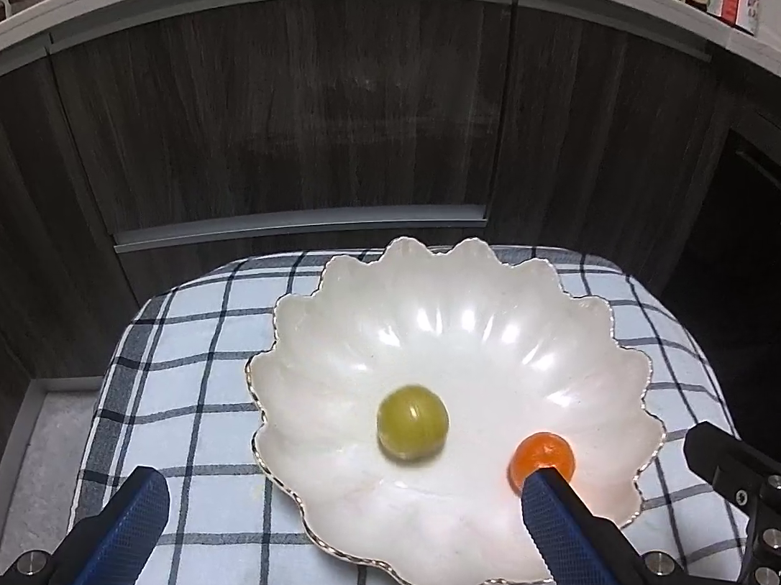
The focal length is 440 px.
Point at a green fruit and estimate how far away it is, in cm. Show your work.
Position in the image: (412, 417)
Endpoints: (412, 385), (412, 461)
Size in pixels = 461 - 385 = 76 px
True size: about 5.1 cm
Depth = focal length * true size / size in pixels = 440 * 5.1 / 76 = 29.5 cm
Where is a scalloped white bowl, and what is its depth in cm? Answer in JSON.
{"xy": [515, 356], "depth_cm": 35.7}
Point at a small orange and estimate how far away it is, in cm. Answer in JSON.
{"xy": [544, 450], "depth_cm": 26.3}
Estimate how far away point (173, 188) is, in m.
0.57
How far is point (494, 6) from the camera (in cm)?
39.2
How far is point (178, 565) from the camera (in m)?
0.26
